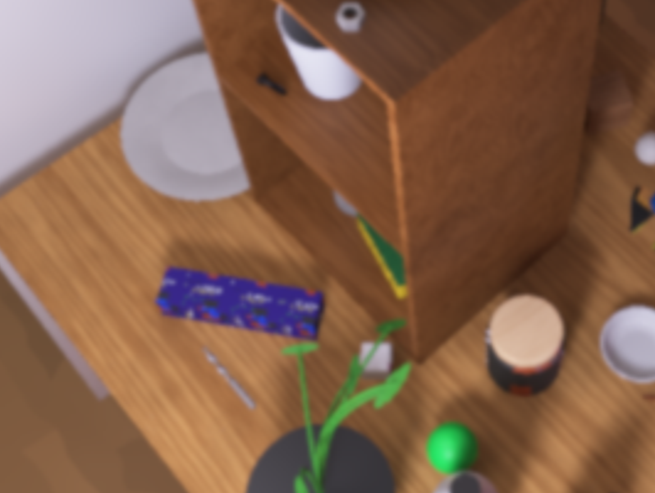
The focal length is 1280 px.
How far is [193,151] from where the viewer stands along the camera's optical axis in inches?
64.65

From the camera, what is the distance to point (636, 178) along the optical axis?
156.9cm

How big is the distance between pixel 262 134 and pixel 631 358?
1.636 feet

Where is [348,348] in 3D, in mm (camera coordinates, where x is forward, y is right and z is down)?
(1509, 25, 118)

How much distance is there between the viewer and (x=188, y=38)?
1.711 m

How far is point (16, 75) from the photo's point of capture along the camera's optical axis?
1.554m

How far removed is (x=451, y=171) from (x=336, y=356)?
1.354ft

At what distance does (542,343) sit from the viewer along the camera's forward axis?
1378 millimetres

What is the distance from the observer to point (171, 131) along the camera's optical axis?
65.28 inches

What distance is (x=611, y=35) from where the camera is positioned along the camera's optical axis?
1666 mm

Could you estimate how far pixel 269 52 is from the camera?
1354 millimetres

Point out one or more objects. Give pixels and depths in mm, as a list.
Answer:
- bowl [641, 343]: 1470 mm
- jar [525, 346]: 1379 mm
- plate [183, 134]: 1655 mm

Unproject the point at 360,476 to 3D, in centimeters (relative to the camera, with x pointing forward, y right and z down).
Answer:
(130.4, 3.4, 22.9)
